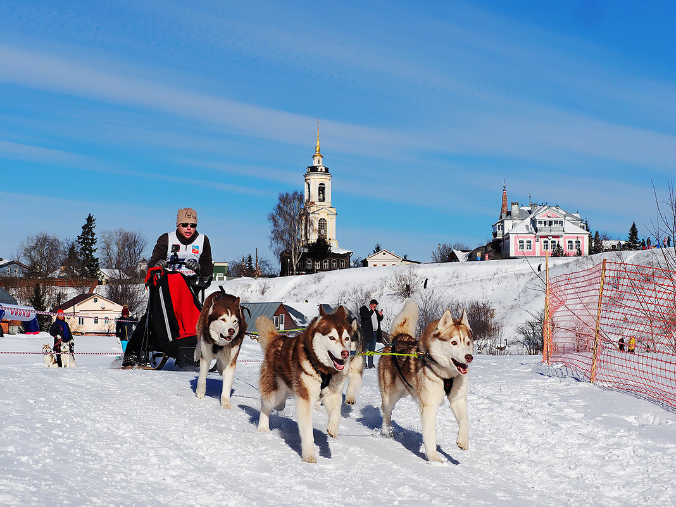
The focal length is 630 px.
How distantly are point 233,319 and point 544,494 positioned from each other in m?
3.31

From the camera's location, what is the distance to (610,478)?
5188 millimetres

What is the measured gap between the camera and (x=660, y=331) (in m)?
15.8

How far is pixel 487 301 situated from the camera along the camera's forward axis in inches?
1911

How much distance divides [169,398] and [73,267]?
254 ft

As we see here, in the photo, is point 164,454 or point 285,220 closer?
point 164,454

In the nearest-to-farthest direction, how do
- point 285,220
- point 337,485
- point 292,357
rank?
point 337,485, point 292,357, point 285,220

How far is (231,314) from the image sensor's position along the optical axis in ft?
21.2

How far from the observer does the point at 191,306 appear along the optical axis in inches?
322

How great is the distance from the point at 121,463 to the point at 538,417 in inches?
181

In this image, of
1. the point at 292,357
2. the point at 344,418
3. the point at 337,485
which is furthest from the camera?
the point at 344,418

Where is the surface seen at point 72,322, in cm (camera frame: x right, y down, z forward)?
(-1183, 307, 2817)

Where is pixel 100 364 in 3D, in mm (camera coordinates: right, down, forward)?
(-5133, 2412, 13695)

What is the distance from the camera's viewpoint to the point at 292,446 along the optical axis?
5305 millimetres

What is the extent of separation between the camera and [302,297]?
60.6m

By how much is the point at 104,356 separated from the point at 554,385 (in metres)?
12.9

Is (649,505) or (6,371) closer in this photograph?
(649,505)

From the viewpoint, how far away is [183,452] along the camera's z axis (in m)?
4.70

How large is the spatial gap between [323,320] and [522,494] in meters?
2.01

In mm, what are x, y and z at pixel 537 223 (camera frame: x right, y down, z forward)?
(22439, -3343, 71062)

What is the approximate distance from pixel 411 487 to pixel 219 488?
4.50 feet

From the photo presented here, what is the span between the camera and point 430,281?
57812mm
